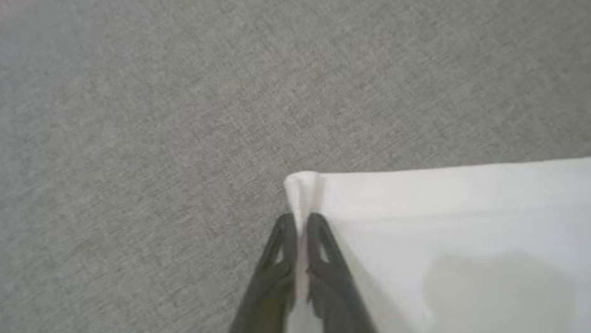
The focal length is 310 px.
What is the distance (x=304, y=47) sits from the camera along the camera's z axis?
11.5 cm

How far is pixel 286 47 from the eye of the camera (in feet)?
0.379

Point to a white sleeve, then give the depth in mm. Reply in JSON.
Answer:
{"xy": [464, 219], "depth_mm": 98}

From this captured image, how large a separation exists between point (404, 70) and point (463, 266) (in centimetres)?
6.9

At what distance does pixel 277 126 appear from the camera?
0.355 ft

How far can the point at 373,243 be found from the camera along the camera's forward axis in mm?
98

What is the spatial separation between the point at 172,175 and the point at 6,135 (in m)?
0.067

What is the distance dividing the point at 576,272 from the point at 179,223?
131mm

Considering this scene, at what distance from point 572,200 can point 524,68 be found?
0.161 feet

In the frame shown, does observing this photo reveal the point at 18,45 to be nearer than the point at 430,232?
No

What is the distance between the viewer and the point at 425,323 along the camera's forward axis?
9.1cm

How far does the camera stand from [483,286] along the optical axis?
9.2 cm

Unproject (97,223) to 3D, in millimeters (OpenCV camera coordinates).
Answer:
(-67, 19, 103)

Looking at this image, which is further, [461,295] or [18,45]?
[18,45]

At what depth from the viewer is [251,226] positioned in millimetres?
101

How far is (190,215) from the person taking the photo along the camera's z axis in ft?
0.335

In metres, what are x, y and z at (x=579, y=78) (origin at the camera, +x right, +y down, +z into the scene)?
(0.103, -0.032, 0.110)

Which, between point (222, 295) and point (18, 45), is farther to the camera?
point (18, 45)
